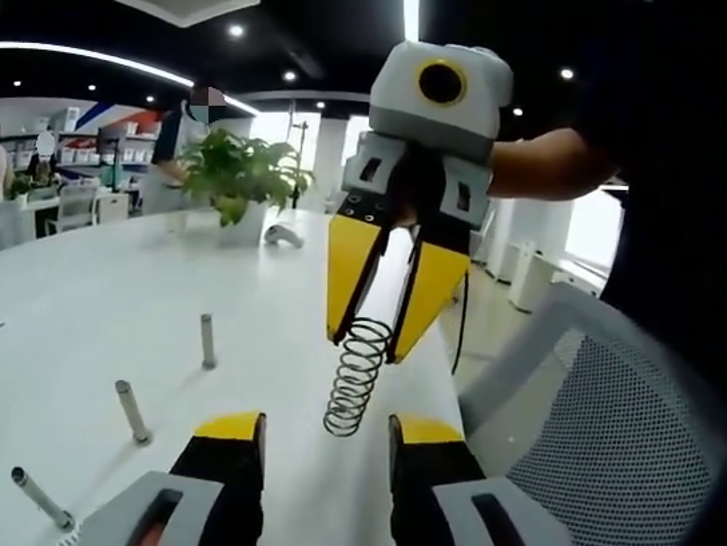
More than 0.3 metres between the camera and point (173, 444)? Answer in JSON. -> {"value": false}
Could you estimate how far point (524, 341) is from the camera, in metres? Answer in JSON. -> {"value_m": 0.245}
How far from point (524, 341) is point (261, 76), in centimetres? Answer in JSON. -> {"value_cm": 516.2}
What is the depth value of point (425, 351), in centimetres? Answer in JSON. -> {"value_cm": 36.2}
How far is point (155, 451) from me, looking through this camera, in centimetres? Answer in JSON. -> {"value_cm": 13.1}
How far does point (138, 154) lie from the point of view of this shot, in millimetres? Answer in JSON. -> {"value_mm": 3248}
